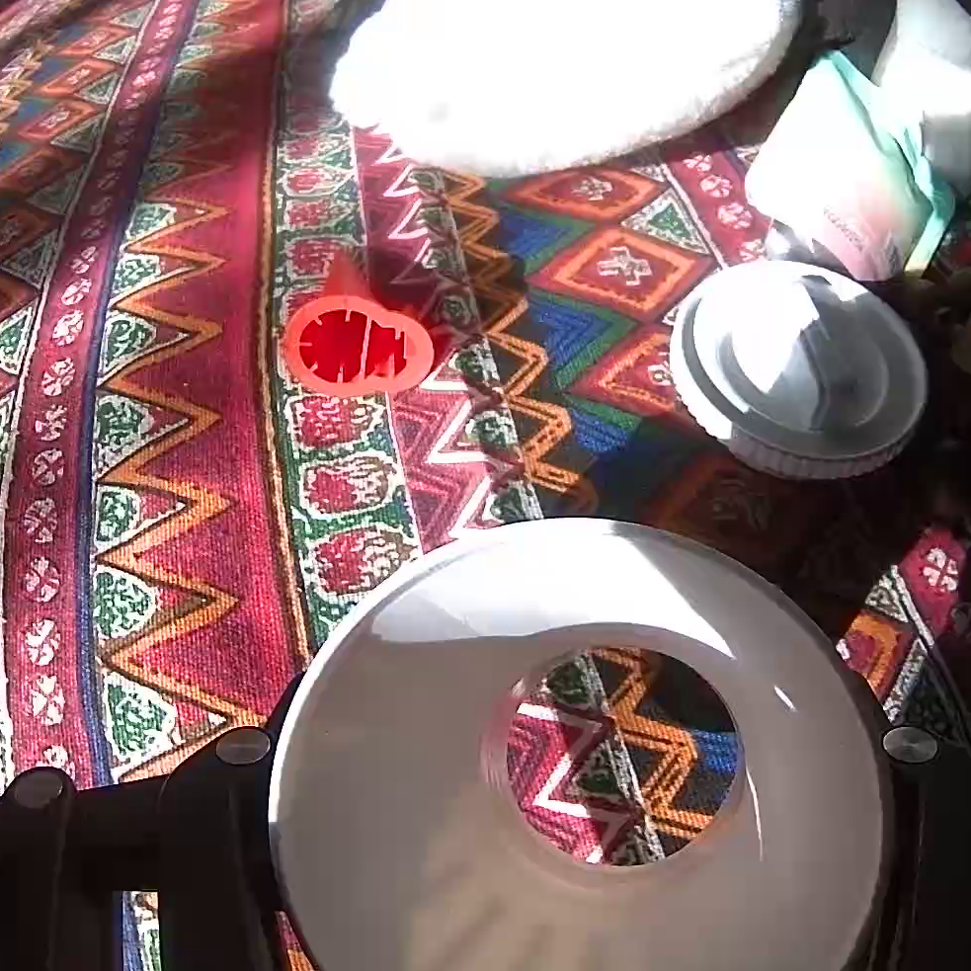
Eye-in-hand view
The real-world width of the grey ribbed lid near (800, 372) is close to six centimetres.
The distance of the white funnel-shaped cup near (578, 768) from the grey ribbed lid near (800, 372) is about ten centimetres.
